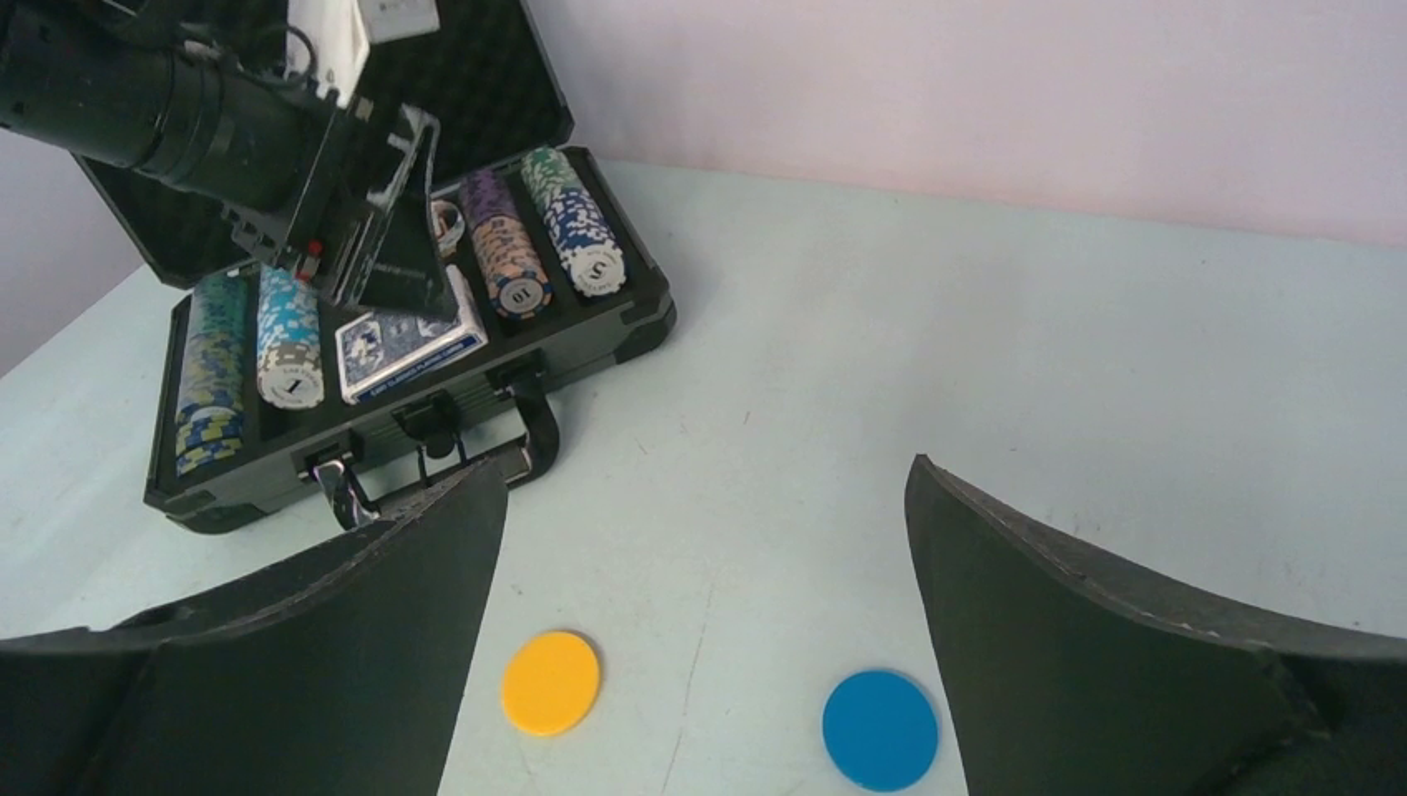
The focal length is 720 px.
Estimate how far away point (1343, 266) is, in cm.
43.5
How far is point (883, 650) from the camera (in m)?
0.34
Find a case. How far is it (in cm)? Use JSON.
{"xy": [472, 70], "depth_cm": 54.9}
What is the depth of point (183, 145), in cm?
29.4
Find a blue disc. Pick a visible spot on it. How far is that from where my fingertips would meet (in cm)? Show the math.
Where the fingertips would meet: at (701, 479), depth ≈ 14.9 cm
Blue disc: at (876, 722), depth ≈ 31.8 cm
Forward = object depth − fingertip depth = 31.8 − 14.9 = 16.9 cm
Right of the fingertips ≈ 7.6 cm
Down from the fingertips ≈ 12.8 cm
Straight-line distance = √(forward² + right² + down²) = √(16.9² + 7.6² + 12.8²) = 22.5 cm
